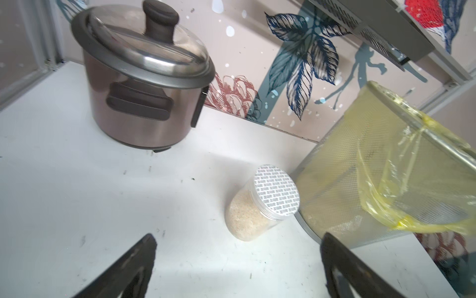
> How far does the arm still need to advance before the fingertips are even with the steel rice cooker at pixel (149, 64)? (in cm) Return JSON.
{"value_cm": 18.1}
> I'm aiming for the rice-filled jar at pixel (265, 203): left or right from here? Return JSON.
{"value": "right"}
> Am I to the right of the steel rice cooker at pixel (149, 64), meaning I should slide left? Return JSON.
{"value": true}
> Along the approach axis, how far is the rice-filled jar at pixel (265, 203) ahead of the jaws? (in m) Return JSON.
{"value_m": 0.113}
